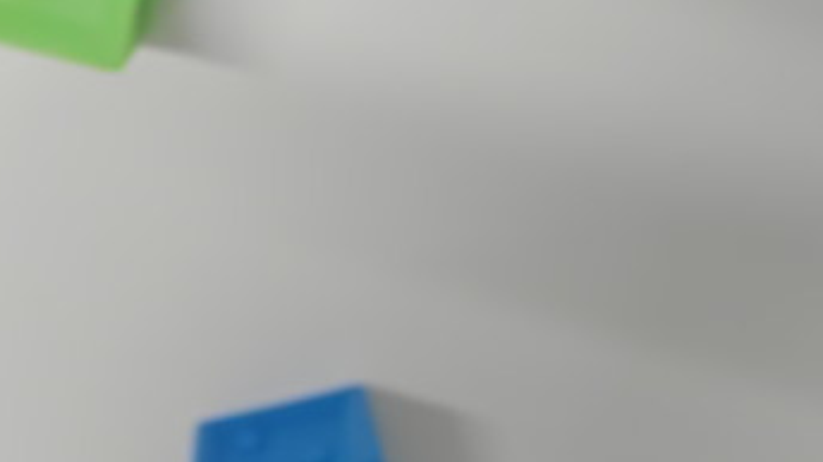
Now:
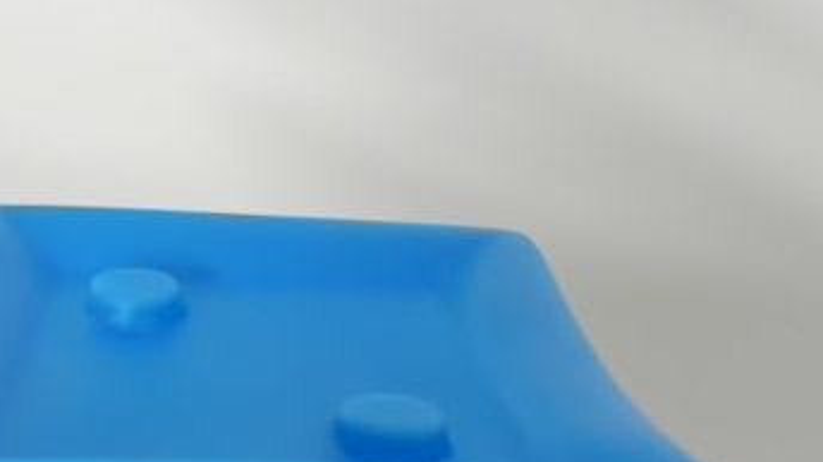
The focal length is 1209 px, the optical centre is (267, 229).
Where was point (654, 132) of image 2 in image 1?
[538, 322]
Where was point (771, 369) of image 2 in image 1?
[661, 456]
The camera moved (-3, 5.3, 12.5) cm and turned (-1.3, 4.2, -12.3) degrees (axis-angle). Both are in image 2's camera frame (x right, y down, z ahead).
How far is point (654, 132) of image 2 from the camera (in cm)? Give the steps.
In image 1: (538, 322)
Lens distortion: small
With the camera's turn undone = (538, 322) rotated by (1.3, -4.2, 12.3) degrees = (424, 339)
Disparity in x = 424 − 654 = -230 px
Pixels from centre = 424 − 267 = 157 px
Depth = (focal length × move right − pixels from centre × move ahead) / disparity = (1209 × (-3) − 157 × 12.5) / (-230) = (-3627 − 1962.5) / (-230) = -5589.5 / (-230) = 24.3 cm
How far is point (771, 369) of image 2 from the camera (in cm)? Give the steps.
In image 1: (661, 456)
Lens distortion: small
With the camera's turn undone = (661, 456) rotated by (1.3, -4.2, 12.3) degrees = (512, 491)
Disparity in x = 512 − 771 = -259 px
Pixels from centre = 512 − 267 = 245 px
Depth = (focal length × move right − pixels from centre × move ahead) / disparity = (1209 × (-3) − 245 × 12.5) / (-259) = (-3627 − 3062.5) / (-259) = -6689.5 / (-259) = 25.8 cm
